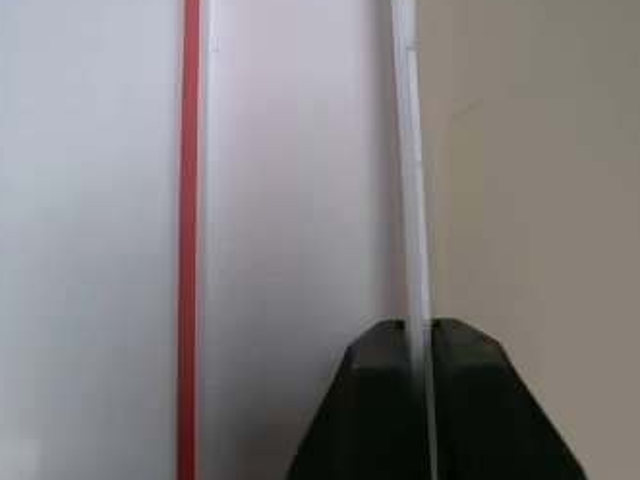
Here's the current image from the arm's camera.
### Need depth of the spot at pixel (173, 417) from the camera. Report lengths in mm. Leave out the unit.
114

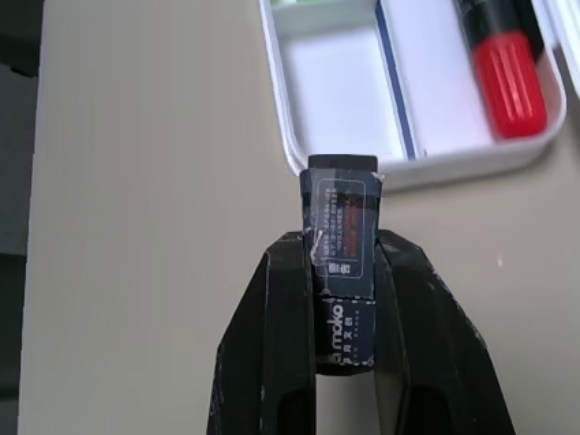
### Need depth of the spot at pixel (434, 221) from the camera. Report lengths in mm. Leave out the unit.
166

